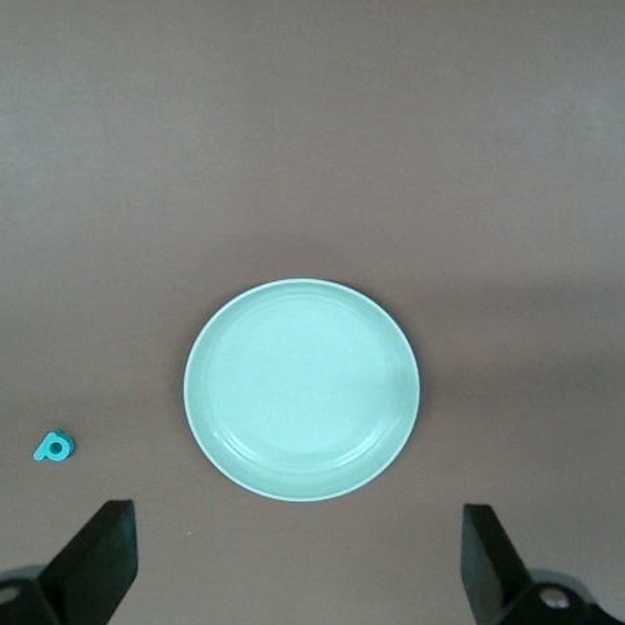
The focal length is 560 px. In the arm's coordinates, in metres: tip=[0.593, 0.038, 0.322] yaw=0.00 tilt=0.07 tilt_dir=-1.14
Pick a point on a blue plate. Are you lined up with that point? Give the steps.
Blue plate: pixel (303, 387)
Where the gripper would land: (313, 316)
Error right in the picture ≈ -0.010 m
Error up in the picture ≈ -0.064 m
Picture right, in the arm's axes = (cos(yaw), sin(yaw)) = (cos(0.00), sin(0.00)) = (1.000, 0.000)
Picture up, in the arm's axes = (-sin(yaw), cos(yaw)) = (0.000, 1.000)
Move = error right × picture right + error up × picture up = -0.010 × (1.000, 0.000) + (-0.064) × (0.000, 1.000) = (-0.010, -0.064) m
New position = tip + move = (0.593, 0.038) + (-0.010, -0.064) = (0.583, -0.026) m
Distance to move = √((-0.010)² + (-0.064)²) = 0.065 m
Lined up (within 0.02 m)? 0.065 ≥ 0.02, so no
